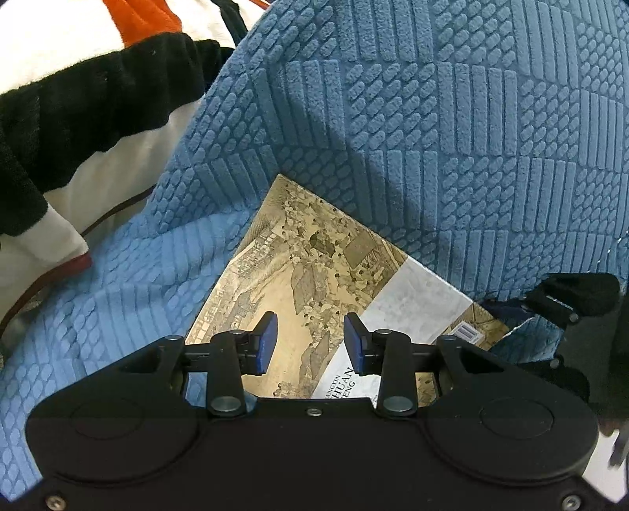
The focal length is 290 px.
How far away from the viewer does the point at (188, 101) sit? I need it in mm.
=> Approximately 212 mm.
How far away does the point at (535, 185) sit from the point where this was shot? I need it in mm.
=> Approximately 192 mm.
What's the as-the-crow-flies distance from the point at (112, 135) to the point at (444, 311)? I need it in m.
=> Approximately 0.323 m.
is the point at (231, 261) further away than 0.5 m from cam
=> No.
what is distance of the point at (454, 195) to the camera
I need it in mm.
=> Approximately 213 mm.
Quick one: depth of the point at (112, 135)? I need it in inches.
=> Approximately 6.5 in.
